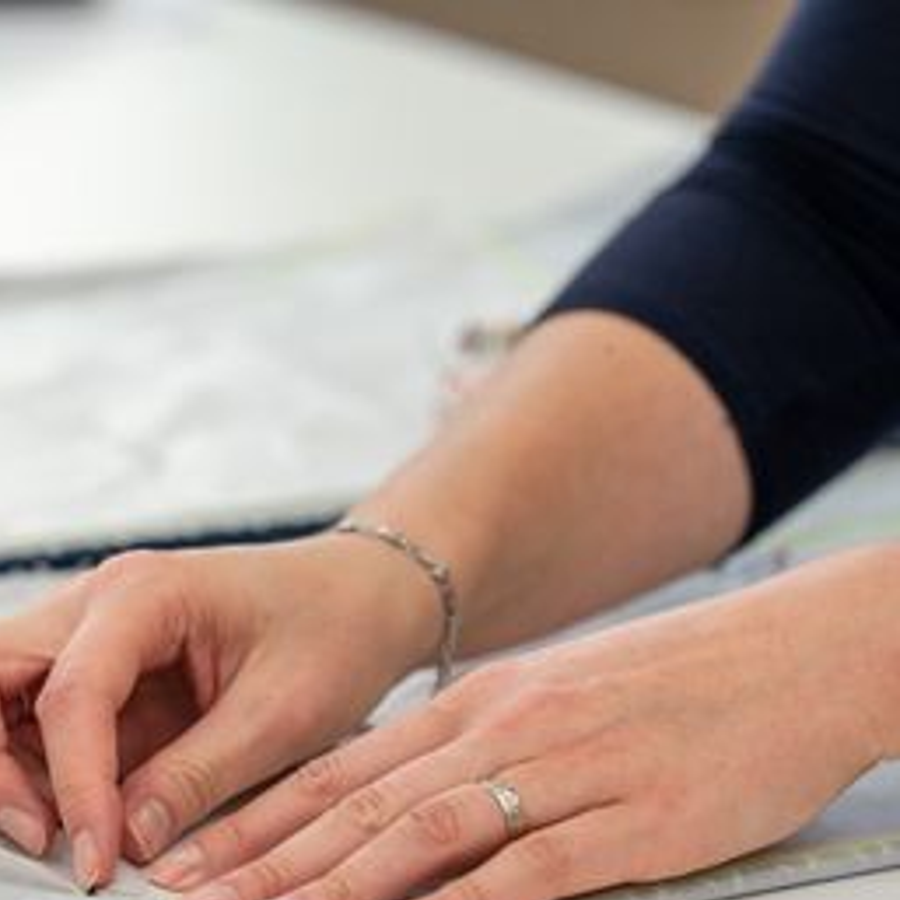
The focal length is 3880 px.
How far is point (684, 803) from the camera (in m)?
0.905
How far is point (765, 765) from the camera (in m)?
0.909
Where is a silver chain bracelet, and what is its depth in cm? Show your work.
Pixel: (432, 576)
Opposite edges: (348, 516), (457, 653)
Size in the image = sqrt((457 - 348)^2 + (653 - 516)^2) = 175 px
Physical size: about 4.5 cm
Depth = focal length * physical size / size in the image = 3880 * 4.5 / 175 = 99.8 cm
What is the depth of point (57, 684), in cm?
92.1
